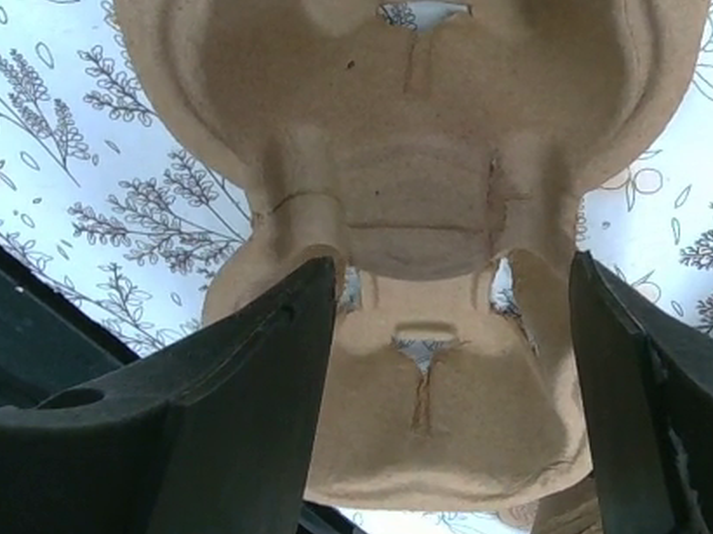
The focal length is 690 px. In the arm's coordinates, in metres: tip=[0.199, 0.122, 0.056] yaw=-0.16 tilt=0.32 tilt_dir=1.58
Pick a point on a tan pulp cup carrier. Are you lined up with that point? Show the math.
Tan pulp cup carrier: at (419, 159)
Spot straight below the gripper: (453, 254)
Offset right in the image: about -0.007 m
Offset up in the image: about 0.021 m
Image right, in the arm's axes = (cos(yaw), sin(yaw)) = (cos(-0.16), sin(-0.16)) = (0.987, -0.159)
Image up, in the arm's axes = (-sin(yaw), cos(yaw)) = (0.159, 0.987)
Move = offset right * image right + offset up * image up = -0.007 * (0.987, -0.159) + 0.021 * (0.159, 0.987) = (-0.004, 0.022) m
New position = tip + move = (0.199, 0.122) + (-0.004, 0.022) = (0.195, 0.144) m
Length of the move = sqrt((-0.004)^2 + 0.022^2) = 0.022 m
Lined up (within 0.02 m)? 0.022 >= 0.02, so no
